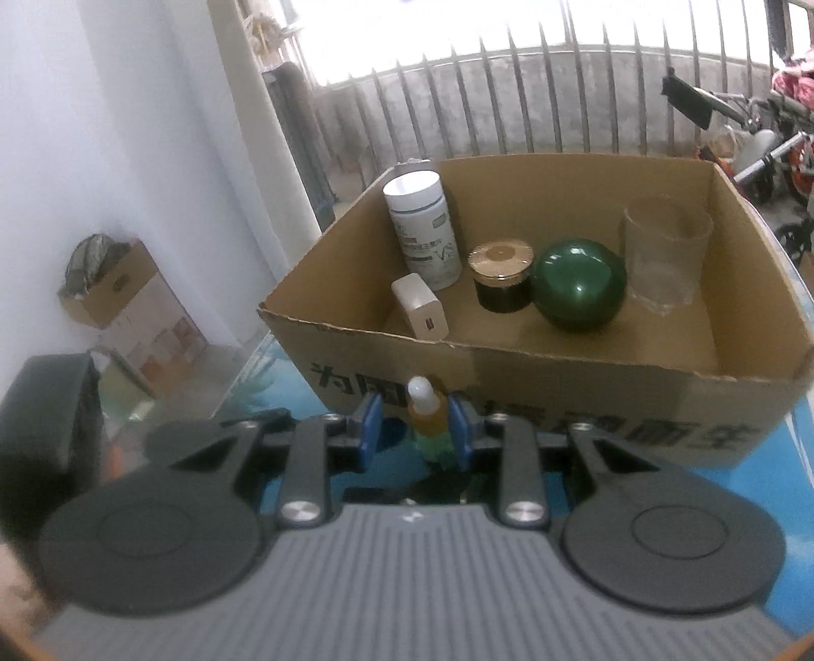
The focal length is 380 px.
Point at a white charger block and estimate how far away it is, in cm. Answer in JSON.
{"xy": [422, 308], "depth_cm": 31.7}
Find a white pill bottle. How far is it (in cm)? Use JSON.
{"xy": [416, 200], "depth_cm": 32.1}
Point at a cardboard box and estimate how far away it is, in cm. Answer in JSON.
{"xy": [699, 382], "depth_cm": 12.2}
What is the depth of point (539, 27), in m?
1.340
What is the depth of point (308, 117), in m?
1.466
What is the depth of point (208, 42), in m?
0.719
